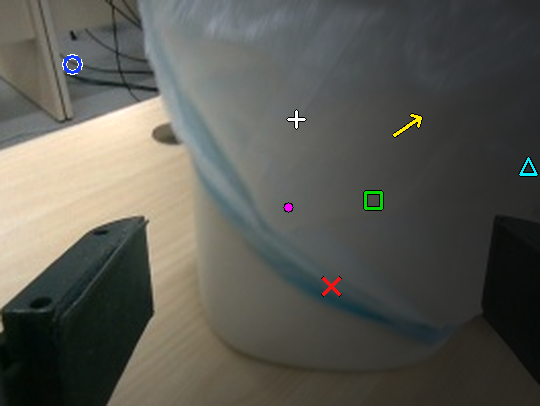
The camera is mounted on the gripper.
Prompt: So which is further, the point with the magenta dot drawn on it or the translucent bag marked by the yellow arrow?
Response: point with the magenta dot drawn on it

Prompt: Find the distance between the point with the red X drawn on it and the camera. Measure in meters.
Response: 0.213

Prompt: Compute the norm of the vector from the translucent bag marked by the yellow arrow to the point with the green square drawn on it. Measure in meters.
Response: 0.041

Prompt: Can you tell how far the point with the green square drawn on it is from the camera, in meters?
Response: 0.172

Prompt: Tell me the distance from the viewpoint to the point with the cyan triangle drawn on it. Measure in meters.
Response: 0.156

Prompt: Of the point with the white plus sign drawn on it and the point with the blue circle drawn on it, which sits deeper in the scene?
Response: point with the blue circle drawn on it

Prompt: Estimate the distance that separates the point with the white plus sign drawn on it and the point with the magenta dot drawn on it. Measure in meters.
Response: 0.040

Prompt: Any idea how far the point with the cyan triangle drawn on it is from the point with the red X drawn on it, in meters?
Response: 0.101

